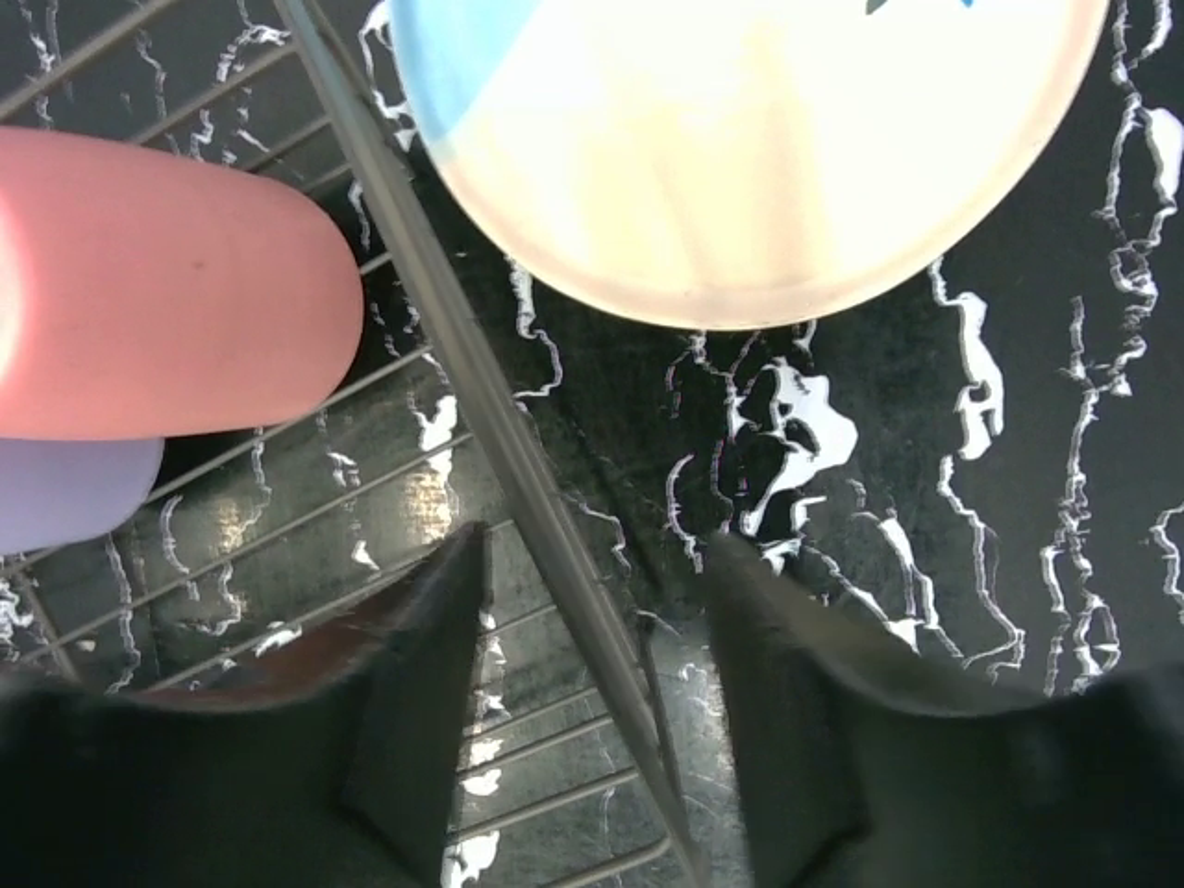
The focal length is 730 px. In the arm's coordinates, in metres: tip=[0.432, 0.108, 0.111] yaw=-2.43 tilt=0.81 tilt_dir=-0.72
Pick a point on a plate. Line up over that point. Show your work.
Plate: pixel (737, 165)
Going straight down, the gripper lands at: (634, 488)
Error right in the image ~ 0.034 m
Error up in the image ~ 0.102 m
Image right, in the arm's axes = (cos(yaw), sin(yaw)) = (cos(-2.43), sin(-2.43)) = (-0.757, -0.653)
Image up, in the arm's axes = (-sin(yaw), cos(yaw)) = (0.653, -0.757)
Move = error right * image right + error up * image up = 0.034 * (-0.757, -0.653) + 0.102 * (0.653, -0.757) = (0.041, -0.099) m
Goal = tip + move = (0.432, 0.108) + (0.041, -0.099) = (0.473, 0.009) m
Length of the move = sqrt(0.041**2 + (-0.099)**2) = 0.107 m
Lined up before moving (within 0.02 m)? 0.107 >= 0.02, so no
